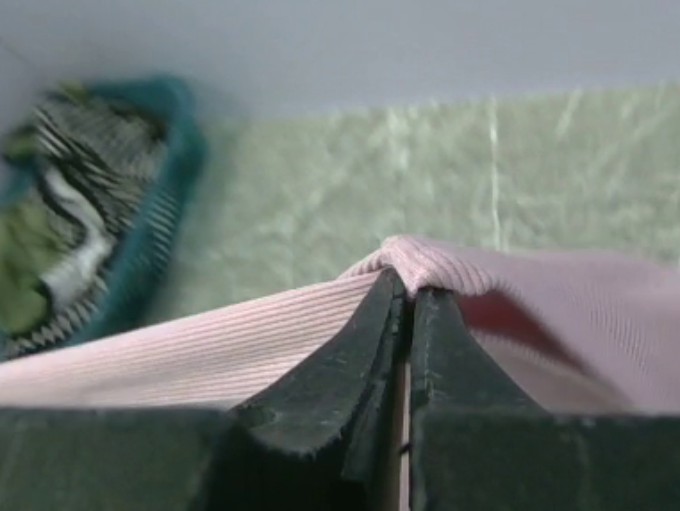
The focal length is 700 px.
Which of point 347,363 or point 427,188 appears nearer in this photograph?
point 347,363

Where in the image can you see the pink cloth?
(657, 320)

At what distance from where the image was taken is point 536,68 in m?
0.67

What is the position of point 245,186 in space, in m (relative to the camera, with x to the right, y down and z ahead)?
(-0.108, -0.081, 0.838)

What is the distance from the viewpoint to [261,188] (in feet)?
2.71

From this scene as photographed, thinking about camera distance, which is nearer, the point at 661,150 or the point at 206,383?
the point at 206,383

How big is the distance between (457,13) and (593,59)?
138mm

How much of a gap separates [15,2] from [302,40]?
1.108 ft

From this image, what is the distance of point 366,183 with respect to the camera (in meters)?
0.75

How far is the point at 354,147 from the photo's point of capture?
2.572 ft

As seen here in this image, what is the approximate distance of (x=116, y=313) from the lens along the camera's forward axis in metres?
0.76

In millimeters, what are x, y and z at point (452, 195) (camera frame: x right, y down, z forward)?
(113, -60, 692)

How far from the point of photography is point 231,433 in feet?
0.12

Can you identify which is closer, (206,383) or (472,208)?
(206,383)

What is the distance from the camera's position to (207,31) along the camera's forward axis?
2.502 feet

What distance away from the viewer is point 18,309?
838mm

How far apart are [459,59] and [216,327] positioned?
0.57 metres

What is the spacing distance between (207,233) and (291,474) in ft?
2.63
